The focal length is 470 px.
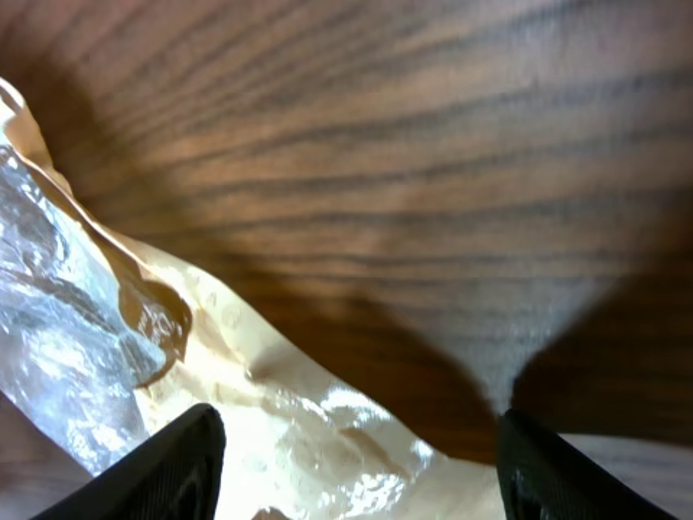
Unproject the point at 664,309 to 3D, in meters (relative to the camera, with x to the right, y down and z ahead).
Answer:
(0.051, 0.008, 0.073)

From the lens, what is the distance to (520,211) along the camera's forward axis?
7.9 centimetres

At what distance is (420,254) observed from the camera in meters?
0.093

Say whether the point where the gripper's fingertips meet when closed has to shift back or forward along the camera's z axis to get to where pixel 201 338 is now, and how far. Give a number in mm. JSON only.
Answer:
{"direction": "forward", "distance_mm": 22}

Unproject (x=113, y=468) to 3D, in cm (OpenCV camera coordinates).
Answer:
(-3.3, 3.0, 6.8)

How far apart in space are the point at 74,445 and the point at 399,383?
0.115 m

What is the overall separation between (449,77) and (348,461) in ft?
0.278

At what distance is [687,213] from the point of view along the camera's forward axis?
0.066m

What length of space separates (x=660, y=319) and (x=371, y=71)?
64 mm

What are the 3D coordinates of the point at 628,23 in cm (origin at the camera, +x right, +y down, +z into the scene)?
(3.7, -3.1, 6.0)

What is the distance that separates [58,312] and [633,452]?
0.474ft

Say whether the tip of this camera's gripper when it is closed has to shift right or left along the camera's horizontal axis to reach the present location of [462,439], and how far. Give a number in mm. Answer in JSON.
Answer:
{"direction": "right", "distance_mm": 25}

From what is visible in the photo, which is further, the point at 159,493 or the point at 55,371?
the point at 55,371

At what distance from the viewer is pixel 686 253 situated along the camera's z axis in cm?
6.8

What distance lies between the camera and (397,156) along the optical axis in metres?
0.086

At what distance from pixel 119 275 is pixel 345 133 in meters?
0.070

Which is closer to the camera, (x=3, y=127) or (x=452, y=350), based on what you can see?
(x=452, y=350)

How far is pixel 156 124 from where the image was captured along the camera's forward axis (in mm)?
116

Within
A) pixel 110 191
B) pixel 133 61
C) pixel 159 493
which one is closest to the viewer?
pixel 159 493

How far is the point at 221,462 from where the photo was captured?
97mm

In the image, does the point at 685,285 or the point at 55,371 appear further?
the point at 55,371

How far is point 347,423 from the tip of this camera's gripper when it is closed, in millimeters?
14

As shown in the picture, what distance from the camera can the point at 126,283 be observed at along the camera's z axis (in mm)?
120

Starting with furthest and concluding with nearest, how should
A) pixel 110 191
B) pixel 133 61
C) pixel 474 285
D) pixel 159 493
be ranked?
1. pixel 110 191
2. pixel 133 61
3. pixel 474 285
4. pixel 159 493

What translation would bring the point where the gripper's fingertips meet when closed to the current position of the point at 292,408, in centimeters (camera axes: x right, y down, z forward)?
(-1.6, 0.0, 1.6)

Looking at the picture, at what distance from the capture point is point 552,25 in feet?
0.211
